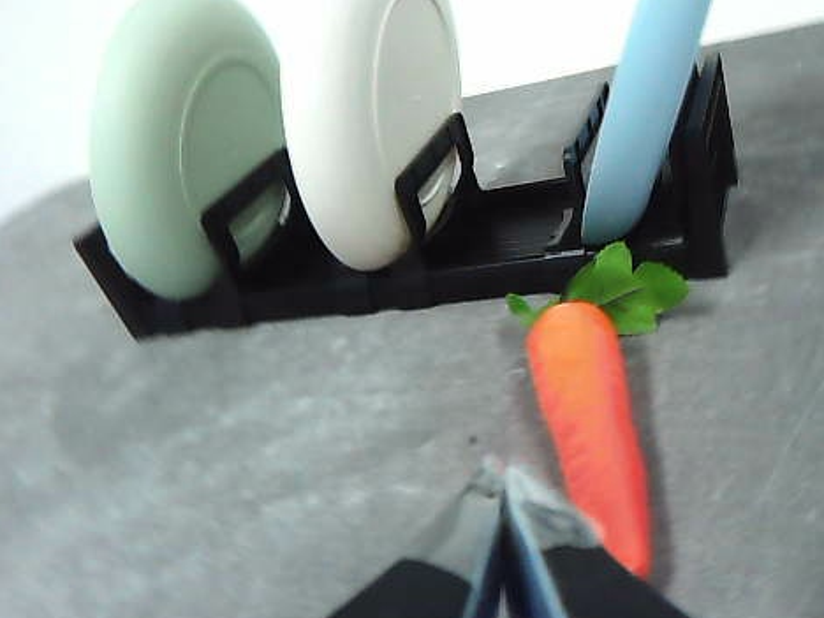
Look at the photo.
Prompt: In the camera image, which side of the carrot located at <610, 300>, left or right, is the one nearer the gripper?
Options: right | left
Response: left

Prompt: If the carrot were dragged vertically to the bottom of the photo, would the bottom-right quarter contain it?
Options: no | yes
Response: yes

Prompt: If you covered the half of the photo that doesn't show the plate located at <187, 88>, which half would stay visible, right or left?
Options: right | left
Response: left

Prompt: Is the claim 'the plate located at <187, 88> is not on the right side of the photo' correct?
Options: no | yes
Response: yes

